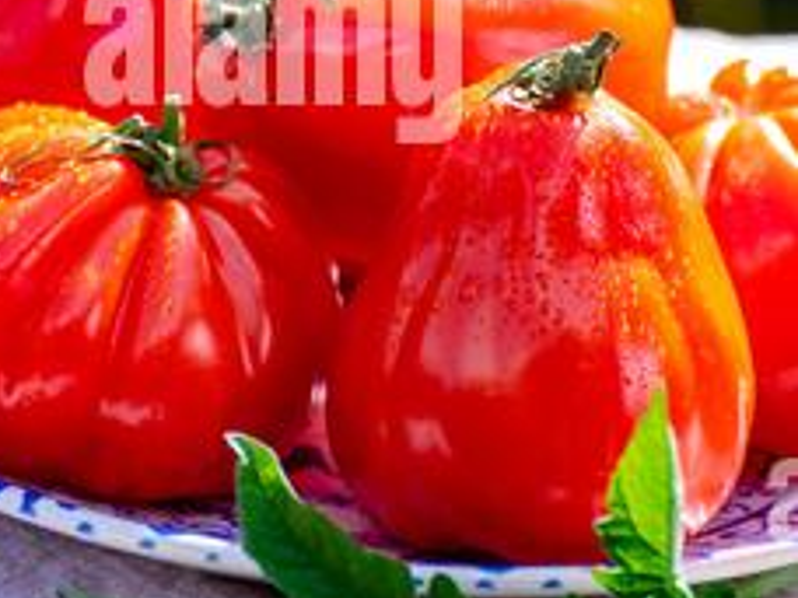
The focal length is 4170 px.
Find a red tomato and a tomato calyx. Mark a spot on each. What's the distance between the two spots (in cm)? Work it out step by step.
Red tomato: pixel (540, 323), depth ≈ 81.5 cm
Tomato calyx: pixel (558, 75), depth ≈ 82.7 cm
Offset in the image plane ≈ 4.9 cm
Depth offset = 82.7 - 81.5 = 1.2 cm
Distance = √(offset in the image plane² + depth offset²) = √(4.9² + 1.2²) = 5.0 cm
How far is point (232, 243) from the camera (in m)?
0.855
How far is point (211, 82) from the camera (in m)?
0.896
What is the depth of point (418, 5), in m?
0.888
